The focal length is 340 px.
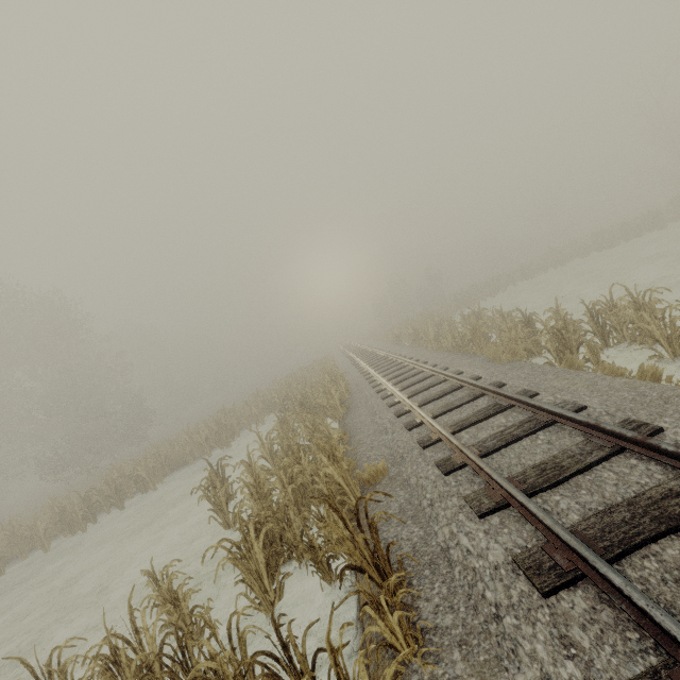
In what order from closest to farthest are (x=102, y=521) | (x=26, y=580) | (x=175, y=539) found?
1. (x=175, y=539)
2. (x=26, y=580)
3. (x=102, y=521)

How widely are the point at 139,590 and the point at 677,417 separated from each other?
11.3 meters

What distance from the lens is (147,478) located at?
55.2ft

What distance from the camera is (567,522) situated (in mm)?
3498

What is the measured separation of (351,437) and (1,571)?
1686 cm

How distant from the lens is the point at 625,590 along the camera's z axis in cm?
243

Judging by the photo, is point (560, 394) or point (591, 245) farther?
point (591, 245)

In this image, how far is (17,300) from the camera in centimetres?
2759

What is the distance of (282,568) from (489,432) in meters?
4.52

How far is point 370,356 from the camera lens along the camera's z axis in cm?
2480

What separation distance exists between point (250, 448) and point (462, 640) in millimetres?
15583

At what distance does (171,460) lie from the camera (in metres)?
21.5

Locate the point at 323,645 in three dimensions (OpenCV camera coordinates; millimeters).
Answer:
(-226, 4197, 4672)

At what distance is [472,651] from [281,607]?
3535mm

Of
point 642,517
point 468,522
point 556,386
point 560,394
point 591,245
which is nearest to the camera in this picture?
point 642,517

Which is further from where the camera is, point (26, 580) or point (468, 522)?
point (26, 580)

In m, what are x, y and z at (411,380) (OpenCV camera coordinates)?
(2.57, 1.47, 12.20)

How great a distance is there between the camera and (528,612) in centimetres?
283

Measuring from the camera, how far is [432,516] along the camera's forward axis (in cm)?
469

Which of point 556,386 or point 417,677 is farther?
point 556,386

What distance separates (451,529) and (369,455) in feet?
12.1
